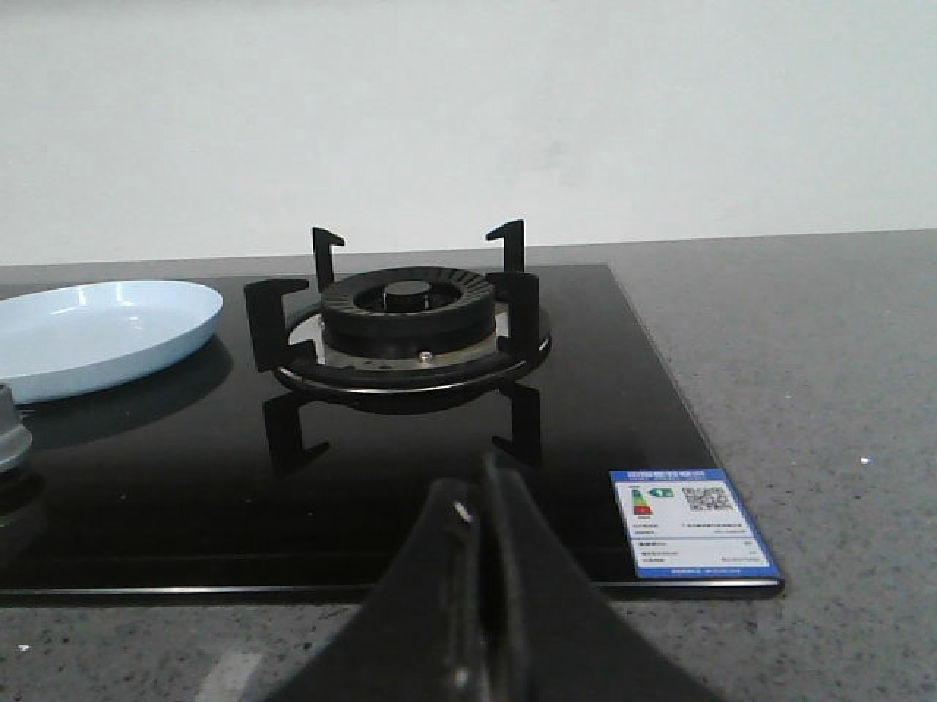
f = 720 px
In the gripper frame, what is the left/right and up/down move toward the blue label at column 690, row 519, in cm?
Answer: Shift 7.9 centimetres right and 8.6 centimetres down.
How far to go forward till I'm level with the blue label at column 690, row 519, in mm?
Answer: The blue label at column 690, row 519: 127 millimetres.
